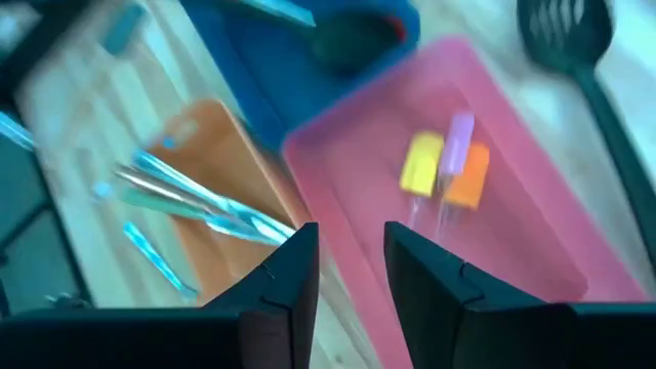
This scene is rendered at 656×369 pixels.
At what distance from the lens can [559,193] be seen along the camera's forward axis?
0.953 ft

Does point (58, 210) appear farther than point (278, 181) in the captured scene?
Yes

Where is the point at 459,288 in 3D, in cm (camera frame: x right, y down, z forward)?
(2.6, 2.1, 6.5)

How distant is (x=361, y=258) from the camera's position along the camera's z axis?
34.4 cm

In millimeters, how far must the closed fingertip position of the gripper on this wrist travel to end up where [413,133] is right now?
255

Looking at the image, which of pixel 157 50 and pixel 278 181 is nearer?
pixel 278 181

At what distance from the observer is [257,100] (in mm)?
402

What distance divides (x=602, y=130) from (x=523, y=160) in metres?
0.06

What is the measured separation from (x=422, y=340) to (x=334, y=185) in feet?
0.95

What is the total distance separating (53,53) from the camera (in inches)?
22.44

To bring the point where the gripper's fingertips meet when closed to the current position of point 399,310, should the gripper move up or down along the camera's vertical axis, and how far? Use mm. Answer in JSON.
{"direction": "down", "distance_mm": 18}

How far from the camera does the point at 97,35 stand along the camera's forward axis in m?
0.53

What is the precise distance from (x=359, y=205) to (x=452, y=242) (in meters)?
0.10

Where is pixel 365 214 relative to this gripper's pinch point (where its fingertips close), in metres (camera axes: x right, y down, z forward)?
(0.030, 0.017, 0.241)

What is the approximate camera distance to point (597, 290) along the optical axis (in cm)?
27.3

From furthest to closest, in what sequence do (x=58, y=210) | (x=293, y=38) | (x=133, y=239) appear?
(x=58, y=210)
(x=133, y=239)
(x=293, y=38)

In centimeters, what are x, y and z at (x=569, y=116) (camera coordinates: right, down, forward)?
(21.8, -5.8, 29.6)

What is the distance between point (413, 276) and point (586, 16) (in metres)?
0.34

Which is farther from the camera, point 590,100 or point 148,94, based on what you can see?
point 148,94

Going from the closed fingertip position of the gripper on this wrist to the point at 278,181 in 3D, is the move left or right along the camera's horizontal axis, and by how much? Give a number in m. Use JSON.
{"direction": "left", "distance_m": 0.057}

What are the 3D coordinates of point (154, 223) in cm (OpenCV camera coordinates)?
(-23.1, 5.8, 44.7)

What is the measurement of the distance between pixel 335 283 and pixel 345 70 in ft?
0.74

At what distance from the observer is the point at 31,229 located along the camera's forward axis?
0.53m

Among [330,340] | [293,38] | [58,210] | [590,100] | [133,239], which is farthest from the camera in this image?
[58,210]

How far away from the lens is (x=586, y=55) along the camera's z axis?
0.29 metres

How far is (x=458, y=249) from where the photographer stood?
0.32 meters
